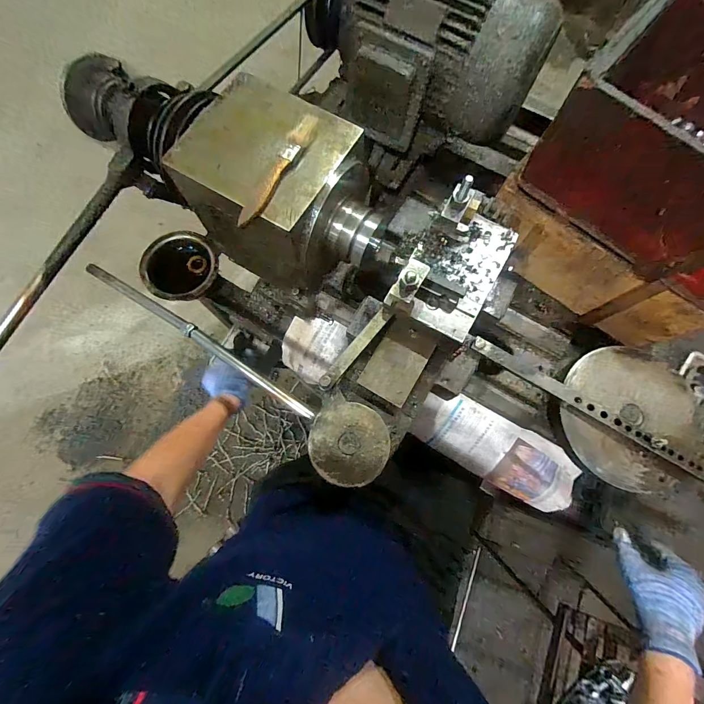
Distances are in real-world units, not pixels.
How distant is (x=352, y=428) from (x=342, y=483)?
0.066m

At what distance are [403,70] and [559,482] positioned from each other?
661 mm

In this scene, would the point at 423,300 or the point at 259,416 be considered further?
the point at 259,416

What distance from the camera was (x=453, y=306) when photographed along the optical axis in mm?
442

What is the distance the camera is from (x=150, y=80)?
44.6cm

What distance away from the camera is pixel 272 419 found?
1.317m

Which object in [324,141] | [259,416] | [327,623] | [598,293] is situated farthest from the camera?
[259,416]

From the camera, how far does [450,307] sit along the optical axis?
17.45 inches

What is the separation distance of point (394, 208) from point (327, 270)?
268 mm

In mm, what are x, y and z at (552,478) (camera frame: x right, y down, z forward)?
(324, 203, 558)

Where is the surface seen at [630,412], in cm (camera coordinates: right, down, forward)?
(37.4, 8.1, 46.5)

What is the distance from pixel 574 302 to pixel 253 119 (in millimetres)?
595

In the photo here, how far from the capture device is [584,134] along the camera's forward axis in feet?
1.358

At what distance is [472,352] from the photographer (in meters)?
0.480

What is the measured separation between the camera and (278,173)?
0.374 meters

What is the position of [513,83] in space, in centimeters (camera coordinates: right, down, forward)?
(22.9, -38.1, 49.0)

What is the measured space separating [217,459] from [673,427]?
4.124ft

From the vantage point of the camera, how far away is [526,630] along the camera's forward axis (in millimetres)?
1091

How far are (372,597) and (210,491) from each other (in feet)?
2.998

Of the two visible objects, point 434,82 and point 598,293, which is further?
point 598,293

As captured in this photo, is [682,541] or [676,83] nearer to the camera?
[676,83]

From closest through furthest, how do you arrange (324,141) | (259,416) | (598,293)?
(324,141) < (598,293) < (259,416)

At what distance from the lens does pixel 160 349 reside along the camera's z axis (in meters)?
1.410
